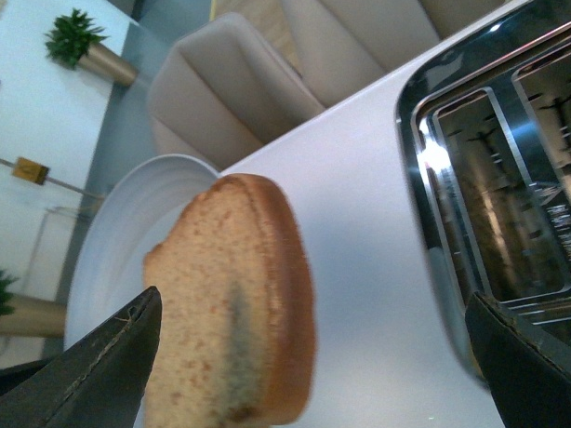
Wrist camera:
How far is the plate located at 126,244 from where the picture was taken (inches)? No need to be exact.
Approx. 12 in
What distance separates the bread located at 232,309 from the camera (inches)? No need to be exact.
Approx. 6 in
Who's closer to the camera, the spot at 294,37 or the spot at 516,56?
The spot at 516,56
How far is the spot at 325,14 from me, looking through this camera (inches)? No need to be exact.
Approx. 26 in
